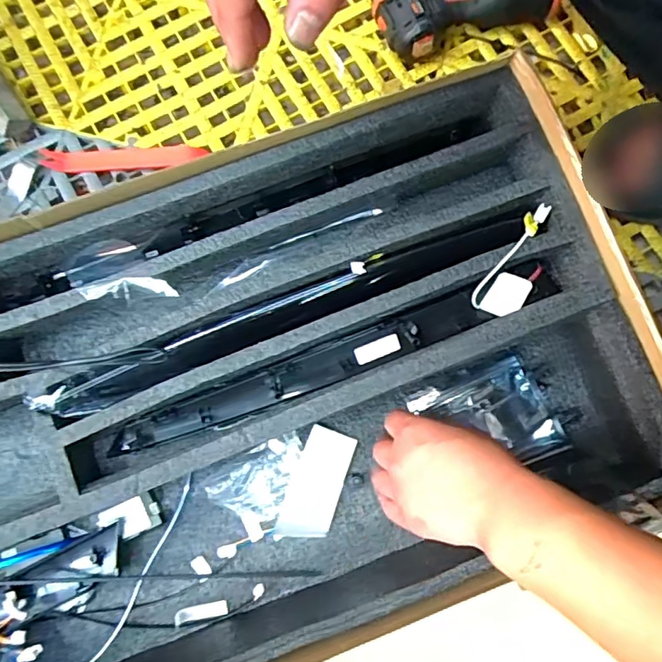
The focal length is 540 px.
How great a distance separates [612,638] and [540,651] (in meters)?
0.30

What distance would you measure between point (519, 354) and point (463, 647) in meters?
0.30

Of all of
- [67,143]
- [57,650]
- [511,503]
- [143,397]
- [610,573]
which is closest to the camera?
[610,573]

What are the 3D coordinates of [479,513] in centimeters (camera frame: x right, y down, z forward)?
(9.9, 12.1, 36.0)

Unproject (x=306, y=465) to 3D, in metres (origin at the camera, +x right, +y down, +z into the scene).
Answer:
(-0.024, 0.131, 0.527)

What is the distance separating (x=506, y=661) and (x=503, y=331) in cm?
33.7

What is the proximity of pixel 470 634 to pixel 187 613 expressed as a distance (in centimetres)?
28.4

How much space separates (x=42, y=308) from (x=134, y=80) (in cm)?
34.3

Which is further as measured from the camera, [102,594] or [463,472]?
[102,594]

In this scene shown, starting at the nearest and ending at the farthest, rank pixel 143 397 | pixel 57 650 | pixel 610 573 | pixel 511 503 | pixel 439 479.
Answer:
pixel 610 573
pixel 511 503
pixel 439 479
pixel 143 397
pixel 57 650

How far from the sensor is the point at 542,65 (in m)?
0.65

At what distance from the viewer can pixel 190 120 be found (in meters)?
0.63

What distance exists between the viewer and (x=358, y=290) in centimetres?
48.3

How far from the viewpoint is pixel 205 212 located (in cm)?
49.5

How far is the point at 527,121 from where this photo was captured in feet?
1.61

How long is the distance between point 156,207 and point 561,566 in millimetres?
398

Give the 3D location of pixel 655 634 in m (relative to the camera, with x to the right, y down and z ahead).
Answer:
(0.162, 0.151, 0.269)

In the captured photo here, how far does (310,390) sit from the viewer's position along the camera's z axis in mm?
482

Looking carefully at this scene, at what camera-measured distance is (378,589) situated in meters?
0.44

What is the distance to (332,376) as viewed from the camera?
1.587 ft

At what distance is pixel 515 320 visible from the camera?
0.46 meters

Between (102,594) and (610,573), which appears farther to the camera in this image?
(102,594)
